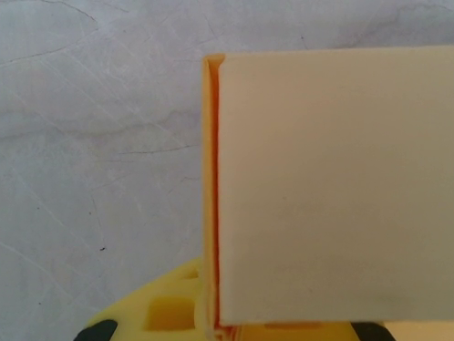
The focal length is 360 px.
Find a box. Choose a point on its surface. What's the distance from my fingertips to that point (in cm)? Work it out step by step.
Where the fingertips would meet: pixel (232, 280), depth ~ 9.3 cm
Box: pixel (372, 191), depth ~ 5.2 cm
Ahead = object depth - fingertip depth = 5.2 - 9.3 = -4.1 cm
Right of the fingertips ~ 2.0 cm
Down from the fingertips ~ -2.8 cm
Total distance = sqrt(ahead**2 + right**2 + down**2) = sqrt((-4.1)**2 + 2.0**2 + (-2.8)**2) = 5.4 cm
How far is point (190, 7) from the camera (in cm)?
18.8
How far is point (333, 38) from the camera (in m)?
0.17
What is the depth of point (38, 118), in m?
0.17
